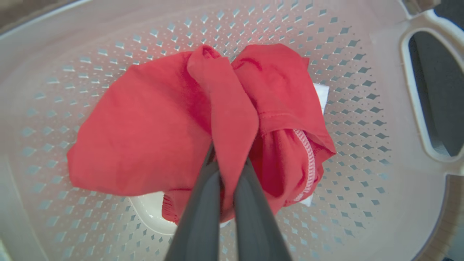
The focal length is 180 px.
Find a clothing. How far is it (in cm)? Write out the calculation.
Location: (152, 134)
Endpoints: (67, 156), (323, 116)
Span in the image = √((323 − 67)² + (156 − 116)²) = 259 px
Real span ≈ 23.4 cm
Depth = focal length × real span ÷ span in the image = 180 × 23.4 ÷ 259 = 16.3 cm
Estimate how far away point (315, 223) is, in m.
0.174
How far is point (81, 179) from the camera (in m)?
0.143
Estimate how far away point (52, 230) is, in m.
0.113
